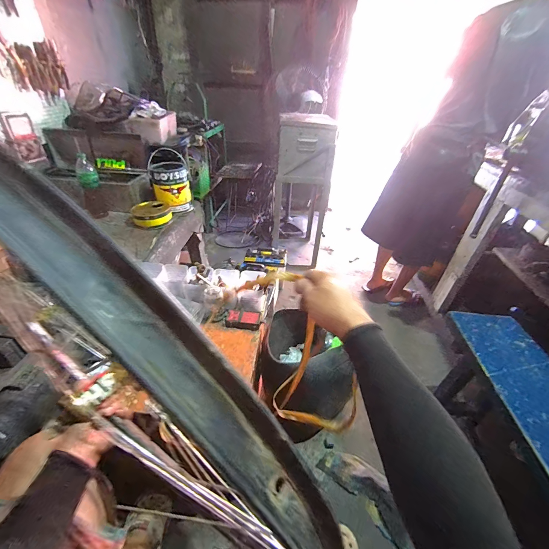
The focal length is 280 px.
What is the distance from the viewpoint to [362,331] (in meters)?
0.380

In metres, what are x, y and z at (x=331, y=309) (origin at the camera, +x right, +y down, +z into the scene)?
(0.080, 0.049, 0.388)

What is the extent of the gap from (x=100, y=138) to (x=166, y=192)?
0.462m

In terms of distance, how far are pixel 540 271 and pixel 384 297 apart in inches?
28.75

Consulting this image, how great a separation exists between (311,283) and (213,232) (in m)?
1.980

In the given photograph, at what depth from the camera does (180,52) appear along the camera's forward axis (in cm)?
220.9

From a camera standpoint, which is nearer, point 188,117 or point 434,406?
point 434,406

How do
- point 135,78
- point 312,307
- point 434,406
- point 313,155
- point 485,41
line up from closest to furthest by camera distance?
point 434,406
point 312,307
point 485,41
point 313,155
point 135,78

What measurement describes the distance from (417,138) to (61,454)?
155.7 centimetres

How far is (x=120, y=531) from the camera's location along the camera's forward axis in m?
0.563

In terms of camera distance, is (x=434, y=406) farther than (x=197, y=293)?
No

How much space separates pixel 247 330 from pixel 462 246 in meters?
1.218

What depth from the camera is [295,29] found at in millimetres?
1996

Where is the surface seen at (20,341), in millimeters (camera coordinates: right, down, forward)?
(-564, 149, 617)

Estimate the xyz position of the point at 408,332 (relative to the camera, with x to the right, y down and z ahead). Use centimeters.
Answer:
(74.3, 32.0, 153.9)

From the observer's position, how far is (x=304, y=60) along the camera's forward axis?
6.791 ft

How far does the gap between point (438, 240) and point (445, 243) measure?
0.143ft

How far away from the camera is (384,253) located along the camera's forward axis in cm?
163.1

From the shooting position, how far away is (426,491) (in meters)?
0.294

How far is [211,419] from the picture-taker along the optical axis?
11.5cm

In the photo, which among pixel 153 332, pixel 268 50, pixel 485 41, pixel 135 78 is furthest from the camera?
pixel 268 50

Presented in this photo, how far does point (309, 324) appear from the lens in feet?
1.656

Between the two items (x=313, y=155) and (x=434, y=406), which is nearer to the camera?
(x=434, y=406)
